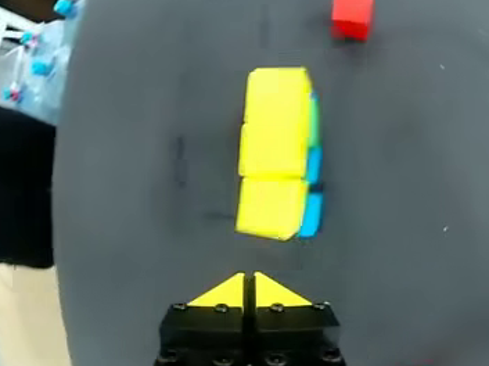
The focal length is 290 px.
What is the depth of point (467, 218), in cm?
18.9
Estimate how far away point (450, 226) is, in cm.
19.4
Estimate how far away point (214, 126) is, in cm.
26.7
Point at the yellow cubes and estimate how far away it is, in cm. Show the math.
Location: (276, 124)
Edge pixels: (240, 148), (304, 153)
Apparent span = √((304 − 240)² + (153 − 148)²) = 64 px
Real span ≈ 3.5 cm
Depth = focal length × real span / apparent span = 290 × 3.5 / 64 = 15.9 cm
